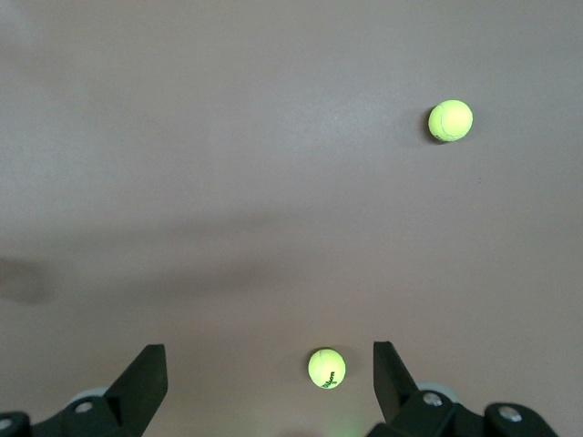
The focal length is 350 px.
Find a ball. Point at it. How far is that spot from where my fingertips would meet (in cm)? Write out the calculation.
Where the fingertips would meet: pixel (270, 348), depth ~ 16.4 cm
Ball: pixel (328, 368), depth ~ 63.5 cm
Forward = object depth - fingertip depth = 63.5 - 16.4 = 47.1 cm
Right of the fingertips ~ 7.4 cm
Down from the fingertips ~ 20.9 cm
Total distance = sqrt(forward**2 + right**2 + down**2) = sqrt(47.1**2 + 7.4**2 + 20.9**2) = 52.1 cm
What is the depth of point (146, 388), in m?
0.131
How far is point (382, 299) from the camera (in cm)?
67.1
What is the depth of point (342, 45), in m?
0.594
